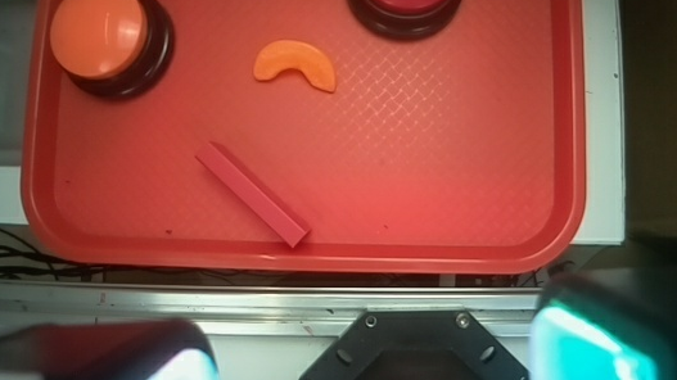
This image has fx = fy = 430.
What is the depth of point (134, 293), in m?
0.304
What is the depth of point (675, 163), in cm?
32.6
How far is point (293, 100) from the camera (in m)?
0.317
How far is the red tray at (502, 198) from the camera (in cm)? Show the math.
Real span ≈ 41.8 cm
Edges: (30, 76), (582, 76)
Span in pixels = 582 − 30 = 552 px
Depth = focal length × real span / span in pixels = 430 × 41.8 / 552 = 32.6 cm
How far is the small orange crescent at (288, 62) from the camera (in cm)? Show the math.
Real span ≈ 6.0 cm
Edges: (256, 57), (335, 70)
Span in pixels = √((335 − 256)² + (70 − 57)²) = 80 px
Depth = focal length × real span / span in pixels = 430 × 6.0 / 80 = 32.2 cm
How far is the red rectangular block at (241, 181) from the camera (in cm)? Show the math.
Real span ≈ 9.5 cm
Edges: (204, 147), (302, 238)
Span in pixels = √((302 − 204)² + (238 − 147)²) = 134 px
Depth = focal length × real span / span in pixels = 430 × 9.5 / 134 = 30.5 cm
